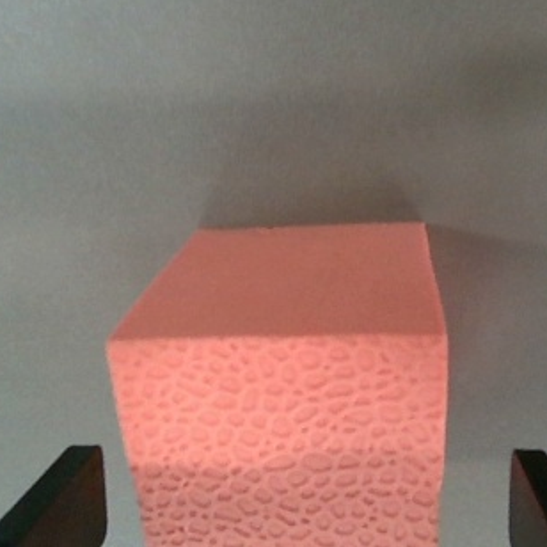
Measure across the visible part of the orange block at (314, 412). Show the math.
True size ≈ 5.7 cm
Endpoints: (118, 412), (446, 412)
Size in the image = 446 - 118 = 328 px
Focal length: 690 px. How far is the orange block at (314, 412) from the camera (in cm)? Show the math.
Depth = focal length · true size / size in the image = 690 · 5.7 / 328 = 12.0 cm
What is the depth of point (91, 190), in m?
0.172
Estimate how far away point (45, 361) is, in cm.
18.9
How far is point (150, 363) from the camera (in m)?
0.117
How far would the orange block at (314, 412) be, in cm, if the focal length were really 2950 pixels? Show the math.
Depth = focal length · true size / size in the image = 2950 · 5.7 / 328 = 51.3 cm
